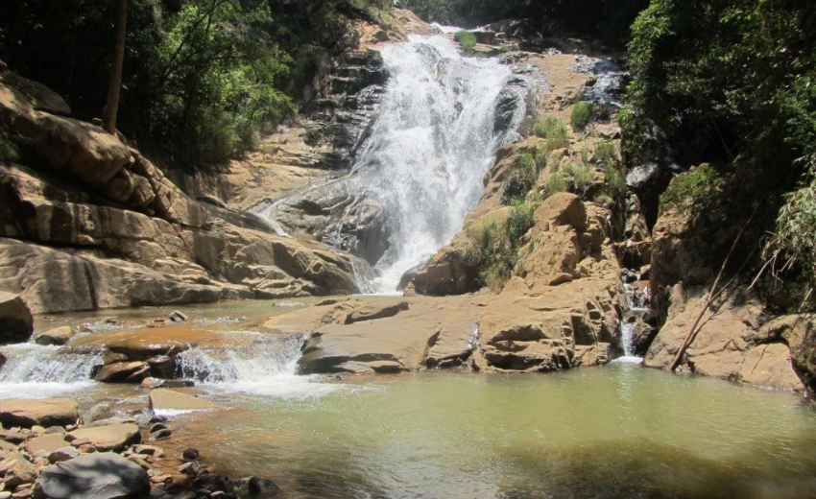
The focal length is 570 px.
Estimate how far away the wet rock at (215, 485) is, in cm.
435.0
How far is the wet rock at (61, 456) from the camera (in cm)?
470.7
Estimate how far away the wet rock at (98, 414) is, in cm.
637.1
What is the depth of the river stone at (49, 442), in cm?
504.7
